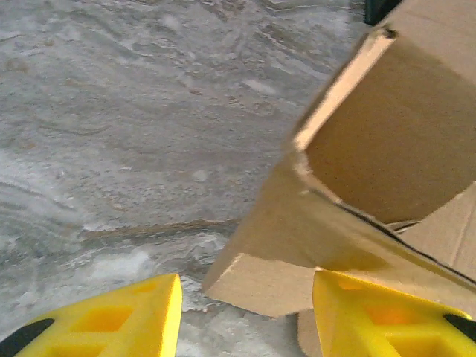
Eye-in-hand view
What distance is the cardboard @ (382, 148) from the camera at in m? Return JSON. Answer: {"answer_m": 0.093}
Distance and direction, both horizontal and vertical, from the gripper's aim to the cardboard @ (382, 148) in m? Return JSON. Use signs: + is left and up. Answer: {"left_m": -0.044, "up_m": 0.040}
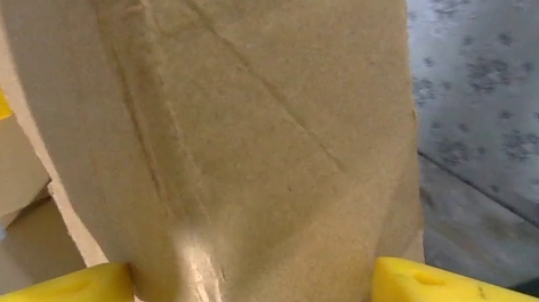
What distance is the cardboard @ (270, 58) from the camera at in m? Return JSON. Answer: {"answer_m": 0.067}
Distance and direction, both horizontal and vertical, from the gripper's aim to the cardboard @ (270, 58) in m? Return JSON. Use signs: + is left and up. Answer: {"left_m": -0.002, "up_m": 0.051}
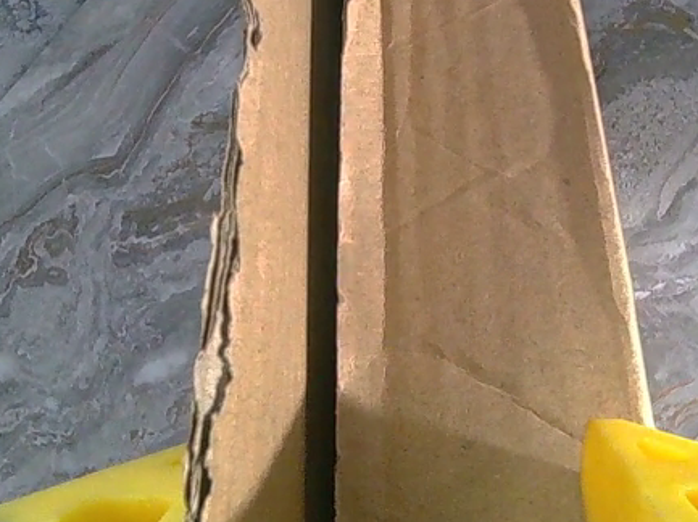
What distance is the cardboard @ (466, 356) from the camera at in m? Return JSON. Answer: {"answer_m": 0.099}
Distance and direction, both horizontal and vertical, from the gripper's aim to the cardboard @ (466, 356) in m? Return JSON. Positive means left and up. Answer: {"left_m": -0.006, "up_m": 0.010}
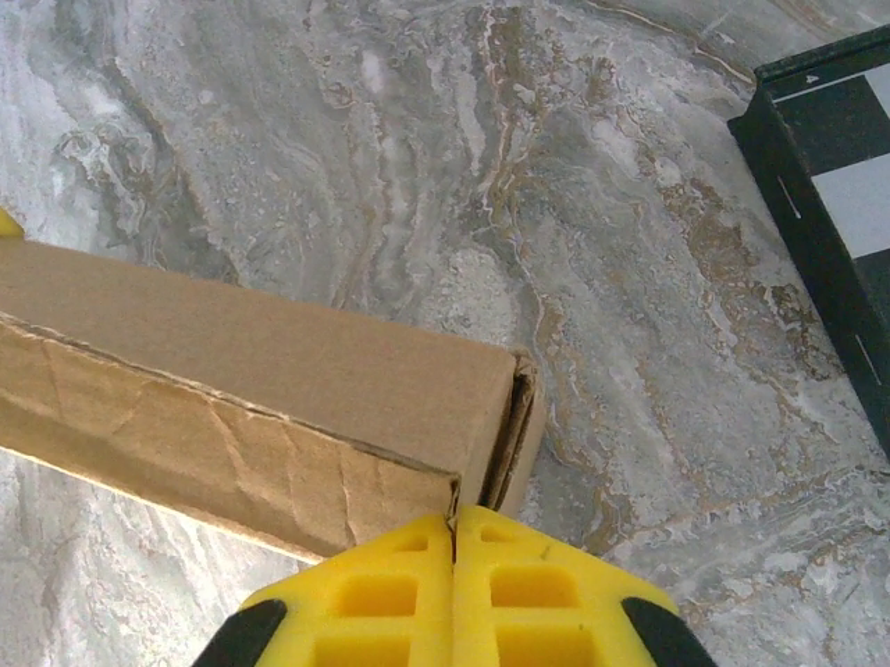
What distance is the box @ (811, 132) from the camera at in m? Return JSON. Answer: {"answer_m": 0.237}
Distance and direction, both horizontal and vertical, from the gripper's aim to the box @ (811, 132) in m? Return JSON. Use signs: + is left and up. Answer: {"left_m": -0.161, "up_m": 0.051}
